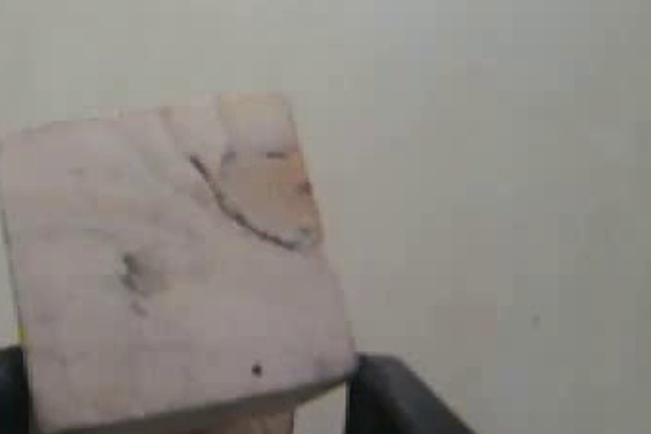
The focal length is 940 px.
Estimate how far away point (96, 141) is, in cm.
12.0
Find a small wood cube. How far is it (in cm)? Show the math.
Position in the image: (179, 300)
Opposite edges: (16, 298), (321, 237)
Span in the image = √((321 − 16)² + (298 − 237)²) = 311 px
Physical span ≈ 3.8 cm
Depth = focal length × physical span / span in the image = 940 × 3.8 / 311 = 11.5 cm
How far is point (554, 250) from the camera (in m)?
0.370
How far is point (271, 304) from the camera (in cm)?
11.4
